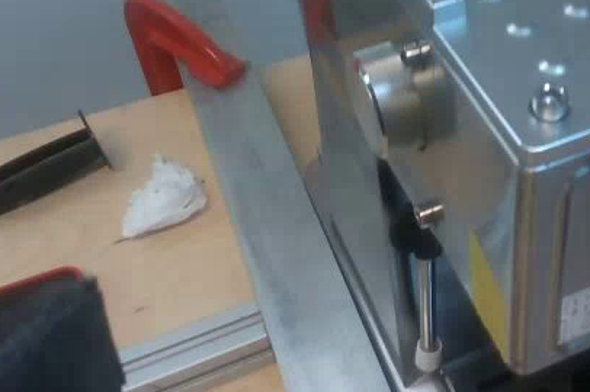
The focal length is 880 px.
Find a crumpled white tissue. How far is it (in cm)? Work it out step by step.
Pixel: (164, 195)
Opposite edges: (148, 234), (188, 168)
Span in pixels = √((188 - 148)² + (234 - 168)²) = 77 px
Physical span ≈ 5.3 cm
Distance from the camera = focal length × physical span / span in pixels = 880 × 5.3 / 77 = 60.6 cm
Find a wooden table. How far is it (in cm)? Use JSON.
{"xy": [194, 267], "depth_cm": 58.6}
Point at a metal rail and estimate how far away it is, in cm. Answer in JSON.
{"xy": [259, 224], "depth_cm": 54.8}
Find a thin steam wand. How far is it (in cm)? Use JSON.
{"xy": [422, 296], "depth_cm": 40.5}
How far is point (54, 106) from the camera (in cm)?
76.7
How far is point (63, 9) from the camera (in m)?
0.724
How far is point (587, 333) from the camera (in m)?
0.271
